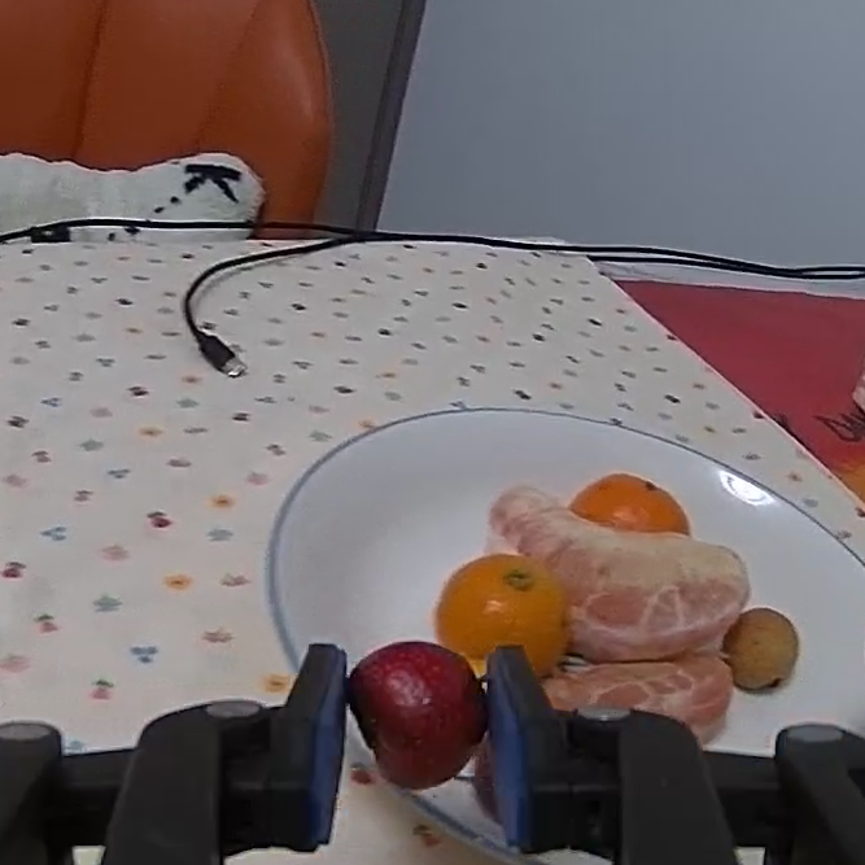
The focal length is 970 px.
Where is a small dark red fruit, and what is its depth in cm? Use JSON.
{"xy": [415, 699], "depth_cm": 14.0}
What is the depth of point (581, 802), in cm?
9.9
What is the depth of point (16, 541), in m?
0.290
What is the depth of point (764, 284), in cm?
74.5
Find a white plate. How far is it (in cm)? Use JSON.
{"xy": [385, 512], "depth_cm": 30.7}
